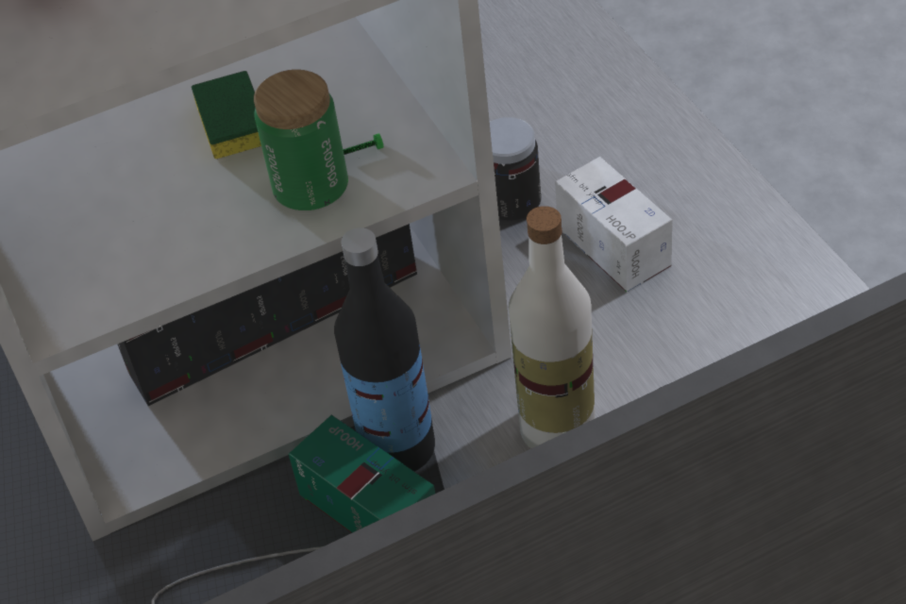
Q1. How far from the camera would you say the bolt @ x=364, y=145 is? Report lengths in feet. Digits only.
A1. 5.0

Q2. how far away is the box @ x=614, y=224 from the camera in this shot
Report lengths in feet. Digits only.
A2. 5.6

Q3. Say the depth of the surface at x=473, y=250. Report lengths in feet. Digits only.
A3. 5.2

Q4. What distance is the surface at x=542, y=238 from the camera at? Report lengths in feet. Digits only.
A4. 4.6

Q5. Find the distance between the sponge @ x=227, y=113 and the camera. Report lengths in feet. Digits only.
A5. 5.0

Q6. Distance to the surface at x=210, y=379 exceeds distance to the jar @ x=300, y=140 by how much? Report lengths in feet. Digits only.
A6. 0.9

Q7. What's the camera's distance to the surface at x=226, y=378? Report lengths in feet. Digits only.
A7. 5.5

